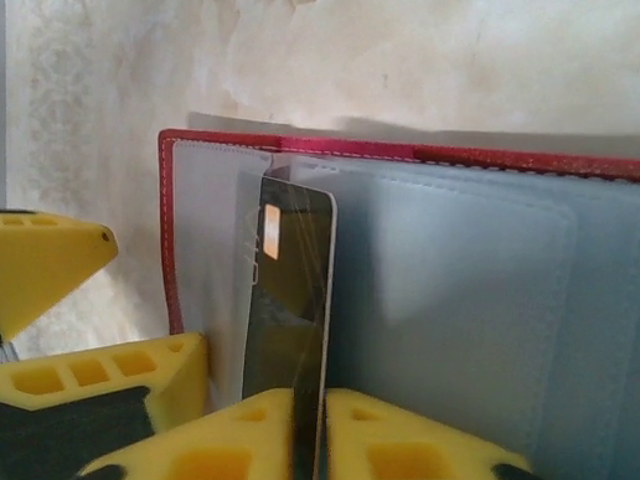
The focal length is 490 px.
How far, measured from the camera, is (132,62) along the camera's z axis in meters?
0.21

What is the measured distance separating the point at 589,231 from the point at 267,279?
6.7 centimetres

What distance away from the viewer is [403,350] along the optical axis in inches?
3.57

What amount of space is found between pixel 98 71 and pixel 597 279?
0.25 m

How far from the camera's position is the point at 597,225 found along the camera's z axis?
6.3cm

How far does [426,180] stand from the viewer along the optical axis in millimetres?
85

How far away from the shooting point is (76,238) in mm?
208

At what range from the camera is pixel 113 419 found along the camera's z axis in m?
0.11

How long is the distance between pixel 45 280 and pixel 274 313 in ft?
0.48

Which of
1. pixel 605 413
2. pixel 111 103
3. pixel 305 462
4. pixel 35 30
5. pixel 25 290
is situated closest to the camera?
pixel 605 413

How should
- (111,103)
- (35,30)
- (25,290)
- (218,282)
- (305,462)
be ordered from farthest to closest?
(35,30), (111,103), (25,290), (218,282), (305,462)

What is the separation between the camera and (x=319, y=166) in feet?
0.35

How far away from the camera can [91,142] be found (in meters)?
0.26

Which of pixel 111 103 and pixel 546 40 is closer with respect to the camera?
pixel 546 40

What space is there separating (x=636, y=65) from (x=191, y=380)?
0.403ft

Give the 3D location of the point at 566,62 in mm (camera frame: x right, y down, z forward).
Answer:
(36, -26, 71)

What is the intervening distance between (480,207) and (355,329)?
0.04 m

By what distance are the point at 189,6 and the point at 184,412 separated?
13.0 cm

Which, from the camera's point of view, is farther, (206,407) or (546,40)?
(206,407)

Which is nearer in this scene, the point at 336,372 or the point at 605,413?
the point at 605,413

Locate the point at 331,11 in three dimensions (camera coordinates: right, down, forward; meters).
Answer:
(0.003, -0.051, 0.108)

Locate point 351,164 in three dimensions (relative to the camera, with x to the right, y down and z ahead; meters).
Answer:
(0.006, -0.015, 0.099)

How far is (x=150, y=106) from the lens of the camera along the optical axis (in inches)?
7.51
